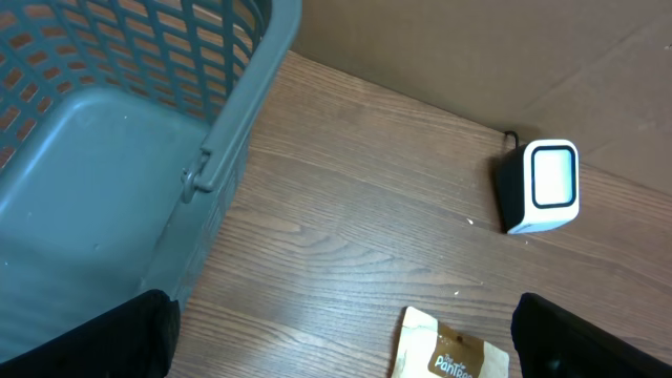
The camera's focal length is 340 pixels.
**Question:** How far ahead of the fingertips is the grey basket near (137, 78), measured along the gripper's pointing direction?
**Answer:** 340 millimetres.

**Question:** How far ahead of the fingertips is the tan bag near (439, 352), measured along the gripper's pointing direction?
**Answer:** 231 millimetres.

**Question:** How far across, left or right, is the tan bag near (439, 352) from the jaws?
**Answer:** 131 millimetres right.

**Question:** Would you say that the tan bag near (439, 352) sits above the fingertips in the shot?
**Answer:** No.

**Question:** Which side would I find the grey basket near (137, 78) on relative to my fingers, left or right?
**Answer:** Left.

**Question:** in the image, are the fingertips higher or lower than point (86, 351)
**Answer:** Higher.

